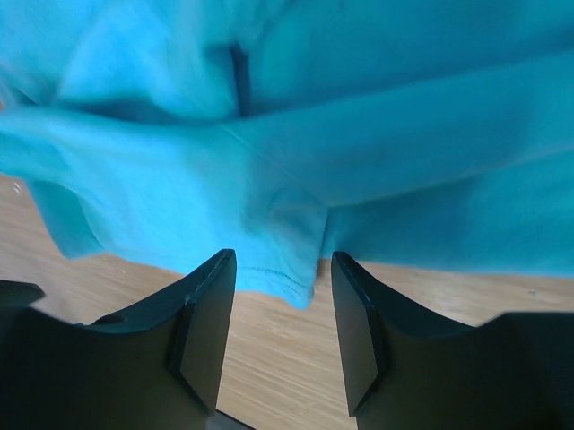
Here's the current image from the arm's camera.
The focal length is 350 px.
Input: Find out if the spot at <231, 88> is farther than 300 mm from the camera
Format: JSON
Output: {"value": false}
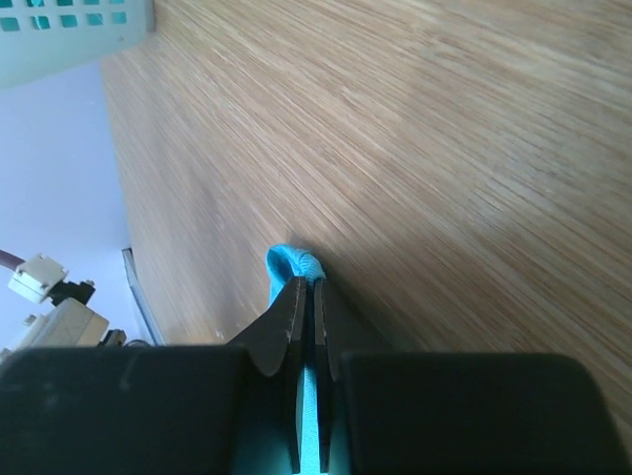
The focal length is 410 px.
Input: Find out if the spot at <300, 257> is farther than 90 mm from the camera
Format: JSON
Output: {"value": true}
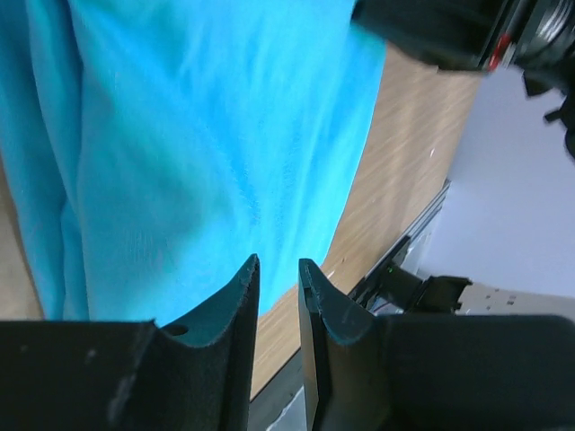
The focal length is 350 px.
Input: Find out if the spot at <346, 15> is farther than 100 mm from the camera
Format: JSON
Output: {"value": true}
